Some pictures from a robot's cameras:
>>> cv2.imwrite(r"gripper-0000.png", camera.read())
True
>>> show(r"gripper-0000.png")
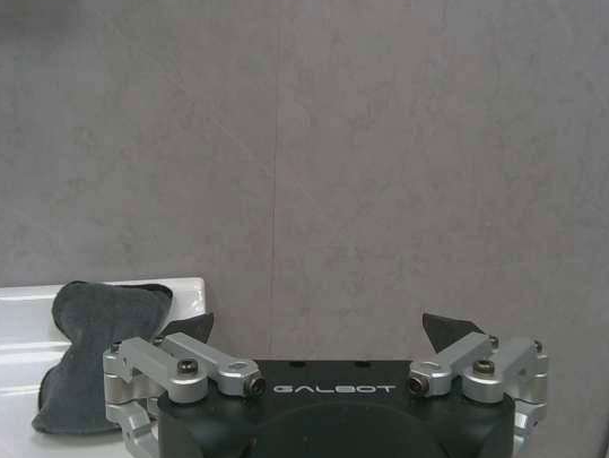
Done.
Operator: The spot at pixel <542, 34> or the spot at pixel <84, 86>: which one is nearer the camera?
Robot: spot at pixel <84, 86>
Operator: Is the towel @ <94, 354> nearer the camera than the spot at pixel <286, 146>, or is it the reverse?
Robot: towel @ <94, 354>
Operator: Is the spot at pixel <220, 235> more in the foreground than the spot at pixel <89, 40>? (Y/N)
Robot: N
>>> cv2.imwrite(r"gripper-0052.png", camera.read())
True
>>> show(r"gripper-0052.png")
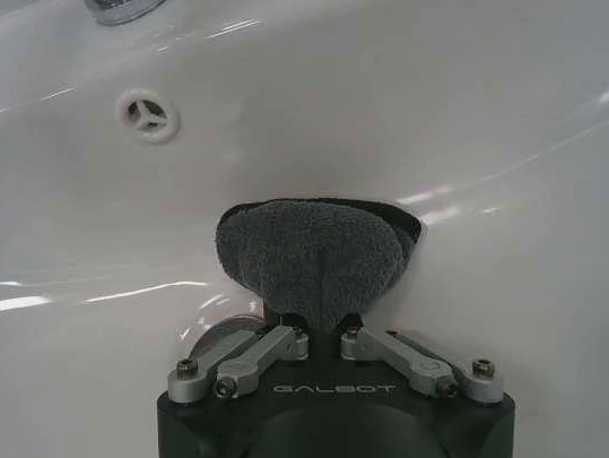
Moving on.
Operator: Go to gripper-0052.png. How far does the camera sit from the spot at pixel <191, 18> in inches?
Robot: 7.1
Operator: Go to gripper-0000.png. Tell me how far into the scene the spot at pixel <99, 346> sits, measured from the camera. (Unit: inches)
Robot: 15.0
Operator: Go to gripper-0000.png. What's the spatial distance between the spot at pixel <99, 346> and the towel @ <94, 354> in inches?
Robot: 0.3
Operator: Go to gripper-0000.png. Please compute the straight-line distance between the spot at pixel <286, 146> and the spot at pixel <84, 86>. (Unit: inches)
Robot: 8.1
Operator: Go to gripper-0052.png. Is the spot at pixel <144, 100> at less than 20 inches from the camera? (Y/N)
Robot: Y
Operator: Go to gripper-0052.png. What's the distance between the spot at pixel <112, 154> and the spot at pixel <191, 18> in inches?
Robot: 3.1
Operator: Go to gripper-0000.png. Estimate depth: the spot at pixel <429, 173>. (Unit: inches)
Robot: 20.8
